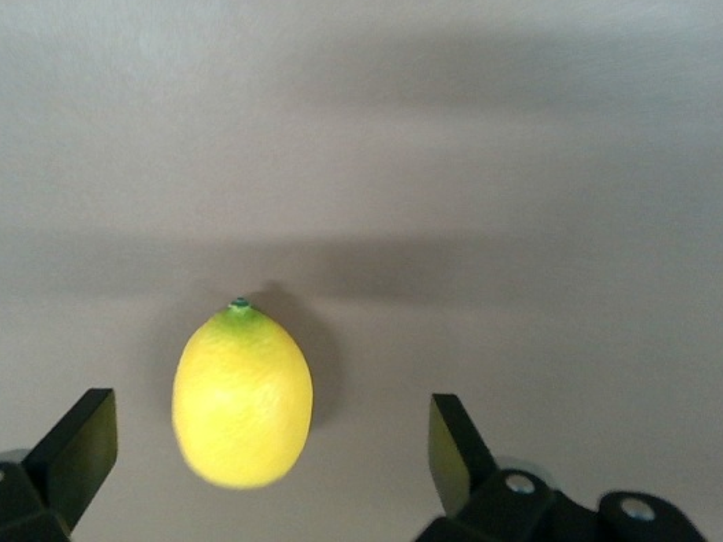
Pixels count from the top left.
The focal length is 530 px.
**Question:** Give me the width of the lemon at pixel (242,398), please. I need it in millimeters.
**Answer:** ~54 mm

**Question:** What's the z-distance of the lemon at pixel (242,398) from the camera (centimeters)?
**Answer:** ~19.0 cm

